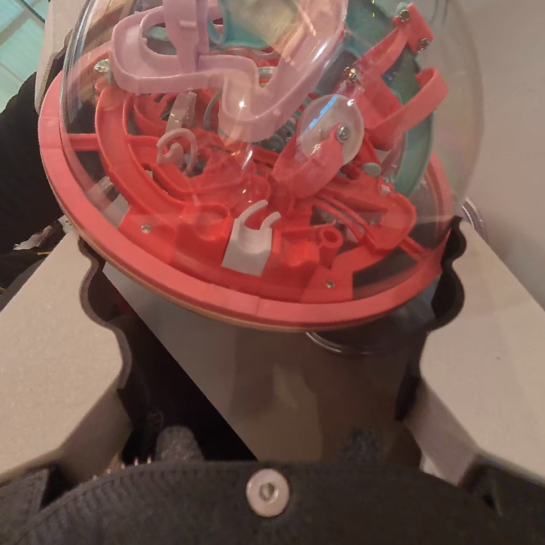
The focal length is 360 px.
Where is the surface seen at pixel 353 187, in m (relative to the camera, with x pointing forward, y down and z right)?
(0.089, -0.022, 0.020)

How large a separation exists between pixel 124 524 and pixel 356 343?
0.145m

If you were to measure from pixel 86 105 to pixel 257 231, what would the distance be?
0.057 meters

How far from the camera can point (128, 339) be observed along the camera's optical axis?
1.218 ft

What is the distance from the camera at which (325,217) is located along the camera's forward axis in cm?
9.9

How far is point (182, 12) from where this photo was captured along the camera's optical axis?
0.266ft

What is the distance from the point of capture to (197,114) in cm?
8.9

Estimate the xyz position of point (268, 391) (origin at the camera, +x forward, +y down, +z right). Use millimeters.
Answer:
(203, 64, -2)

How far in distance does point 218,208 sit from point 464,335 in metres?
0.062

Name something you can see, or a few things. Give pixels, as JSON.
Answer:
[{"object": "maze ball", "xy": [261, 92]}]

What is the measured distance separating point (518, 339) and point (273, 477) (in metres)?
0.060

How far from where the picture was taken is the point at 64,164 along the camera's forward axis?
8.9 cm

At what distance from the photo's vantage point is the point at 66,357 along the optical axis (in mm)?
74

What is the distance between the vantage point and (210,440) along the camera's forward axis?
0.215 m

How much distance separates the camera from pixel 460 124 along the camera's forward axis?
10.1 cm
